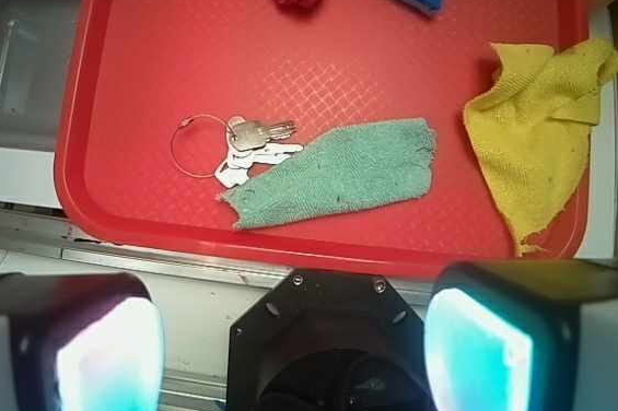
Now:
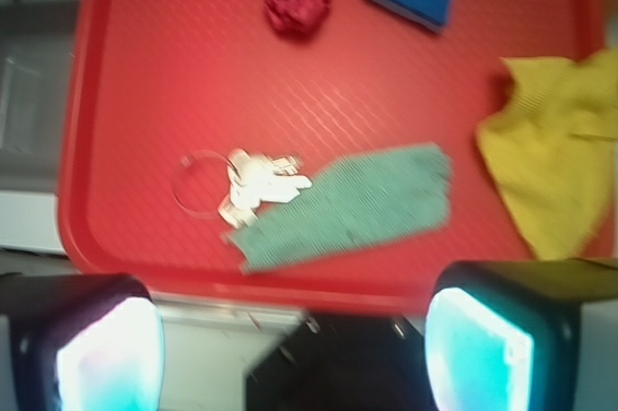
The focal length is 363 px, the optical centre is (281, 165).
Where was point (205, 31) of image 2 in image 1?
[210, 1]
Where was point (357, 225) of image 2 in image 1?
[345, 192]
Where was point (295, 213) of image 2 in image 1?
[287, 177]
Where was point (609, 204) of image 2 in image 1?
[581, 184]
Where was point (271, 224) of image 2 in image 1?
[264, 186]
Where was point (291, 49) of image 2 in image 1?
[292, 24]
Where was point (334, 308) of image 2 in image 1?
[320, 268]
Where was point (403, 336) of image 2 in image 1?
[383, 294]
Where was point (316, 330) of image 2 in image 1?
[300, 284]
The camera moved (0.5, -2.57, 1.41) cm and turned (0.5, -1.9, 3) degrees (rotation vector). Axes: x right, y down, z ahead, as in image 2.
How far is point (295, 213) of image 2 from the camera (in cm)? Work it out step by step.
Same point in image 1: (287, 177)
Lens distortion: small
Corrected for the turn = (287, 177) rotated by (-0.5, 1.9, -3) degrees = (300, 180)
Parallax in y = 180 − 213 = -33 px
Pixels from centre = 180 − 165 = 15 px
Depth = (focal length × move down − pixels from centre × move ahead) / parallax = (363 × (-2.57) − 15 × 1.41) / (-33) = (-932.91 − 21.15) / (-33) = -954.06 / (-33) = 28.9 cm
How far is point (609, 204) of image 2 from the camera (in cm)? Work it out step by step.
Same point in image 1: (581, 184)
Lens distortion: too large to triangulate
Depth ≈ 26.2 cm
